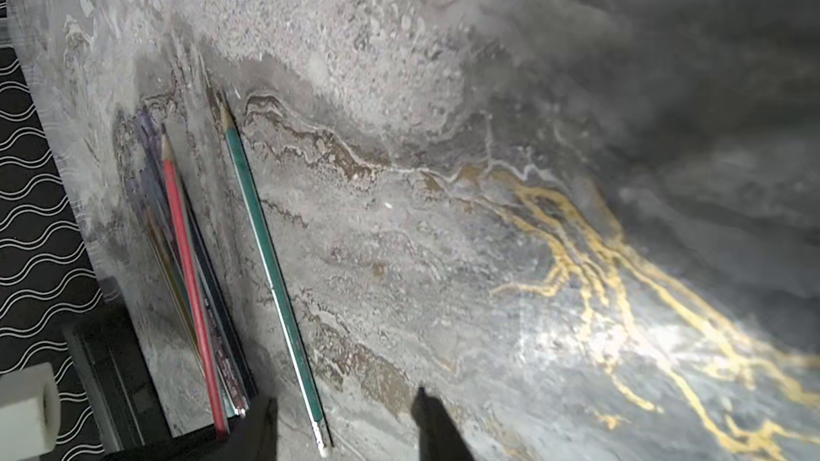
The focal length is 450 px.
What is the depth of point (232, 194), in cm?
25.4
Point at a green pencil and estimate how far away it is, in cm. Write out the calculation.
Position in the image: (227, 119)
Edge pixels: (220, 98), (328, 453)
Apparent size = sqrt((328 - 220)^2 + (453 - 98)^2) = 371 px
Actual size ≈ 18.2 cm
Distance = focal length * actual size / apparent size = 450 * 18.2 / 371 = 22.1 cm
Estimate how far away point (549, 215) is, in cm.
11.5
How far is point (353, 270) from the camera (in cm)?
18.6
